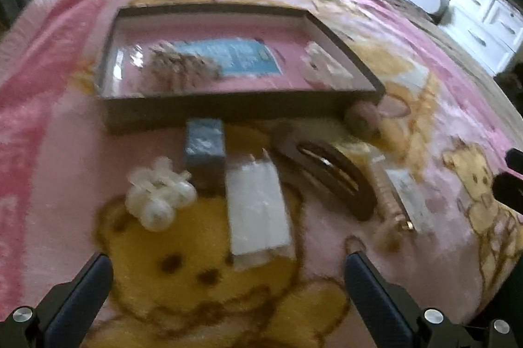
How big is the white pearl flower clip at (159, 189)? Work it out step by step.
Real size ≈ 4.1 cm
Endpoints: (133, 216), (176, 172)
Apparent size = √((176 - 133)² + (216 - 172)²) = 62 px
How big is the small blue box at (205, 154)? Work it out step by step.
Real size ≈ 6.1 cm
Endpoints: (205, 118), (205, 193)
Apparent size = 193 - 118 = 75 px
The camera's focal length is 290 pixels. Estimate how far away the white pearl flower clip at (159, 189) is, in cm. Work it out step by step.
Depth = focal length × real size / apparent size = 290 × 4.1 / 62 = 19.2 cm
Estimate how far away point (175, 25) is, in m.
0.37
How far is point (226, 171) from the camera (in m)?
0.23
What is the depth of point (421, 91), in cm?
38.1
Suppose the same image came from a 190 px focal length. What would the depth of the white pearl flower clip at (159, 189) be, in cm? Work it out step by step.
Depth = focal length × real size / apparent size = 190 × 4.1 / 62 = 12.6 cm
